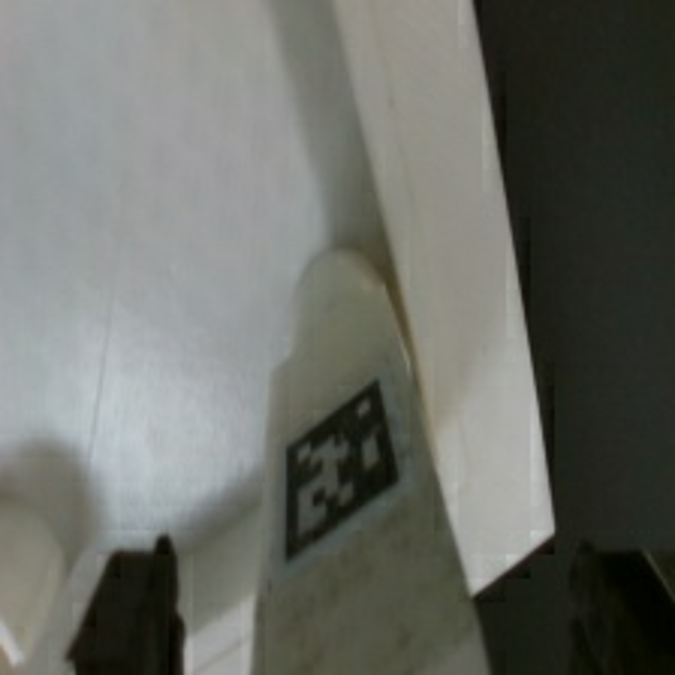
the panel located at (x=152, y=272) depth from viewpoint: 13.4 cm
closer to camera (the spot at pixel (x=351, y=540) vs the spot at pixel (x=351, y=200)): The spot at pixel (x=351, y=540)
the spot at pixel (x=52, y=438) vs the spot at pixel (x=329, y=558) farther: The spot at pixel (x=52, y=438)
